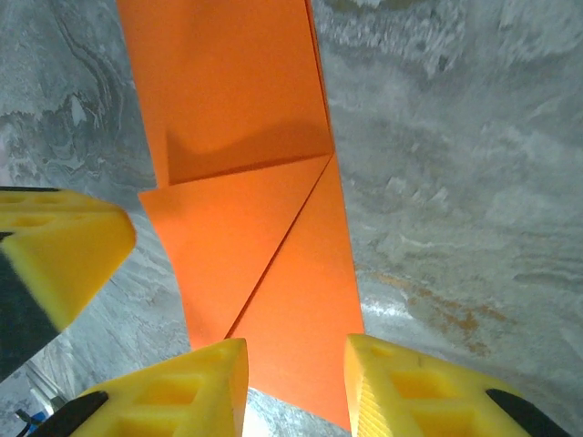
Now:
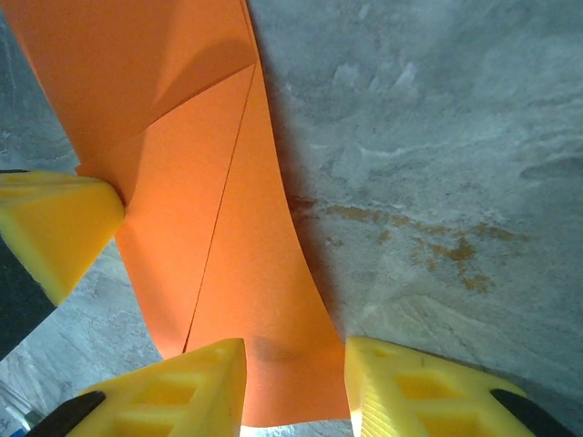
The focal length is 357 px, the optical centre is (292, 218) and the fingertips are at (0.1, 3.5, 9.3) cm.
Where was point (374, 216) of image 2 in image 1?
[405, 285]
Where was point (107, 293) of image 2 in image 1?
[163, 303]
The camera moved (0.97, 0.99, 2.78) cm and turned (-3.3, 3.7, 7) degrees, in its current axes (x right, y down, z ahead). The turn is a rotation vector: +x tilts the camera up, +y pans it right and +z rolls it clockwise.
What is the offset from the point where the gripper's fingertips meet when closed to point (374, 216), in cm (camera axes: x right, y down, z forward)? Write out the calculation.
Match in image 1: (405, 285)
Lens distortion: small
Without the rotation = (405, 285) rotated by (3.3, -3.7, -7) degrees = (385, 250)
Shift in y = 250 − 216 = 34 px
Pixels from centre = 250 − 218 = 32 px
Depth = (focal length × move down − pixels from centre × move ahead) / shift = (357 × 0.99 − 32 × 2.78) / 34 = (353.43 − 88.96) / 34 = 264.47 / 34 = 7.8 cm
Right of the camera = (x − centre x) × depth / focal length = (374 − 292) × 7.8 / 357 = 1.8 cm
Down from the camera = (y − centre y) × depth / focal length = (216 − 218) × 7.8 / 357 = 0.0 cm
From the fingertips = (right, down, depth) − fingertips = (1.8, 0.0, 7.8) − (0.1, 3.5, 9.3) = (1.7, -3.5, -1.5) cm
Between the fingers? no
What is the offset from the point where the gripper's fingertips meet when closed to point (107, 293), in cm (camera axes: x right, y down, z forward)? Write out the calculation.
Match in image 1: (163, 303)
Lens distortion: small
Without the rotation = (163, 303) rotated by (3.3, -3.7, -7) degrees = (149, 300)
Shift in x = 149 − 107 = 42 px
Pixels from centre = 149 − 292 = -143 px
Depth = (focal length × move right − pixels from centre × move ahead) / shift = (357 × 0.97 − (-143) × 2.78) / 42 = (346.29 − (-397.54)) / 42 = 743.83 / 42 = 17.7 cm
Right of the camera = (x − centre x) × depth / focal length = (107 − 292) × 17.7 / 357 = -9.2 cm
Down from the camera = (y − centre y) × depth / focal length = (293 − 218) × 17.7 / 357 = 3.7 cm
From the fingertips = (right, down, depth) − fingertips = (-9.2, 3.7, 17.7) − (0.1, 3.5, 9.3) = (-9.3, 0.2, 8.4) cm
Between the fingers? no
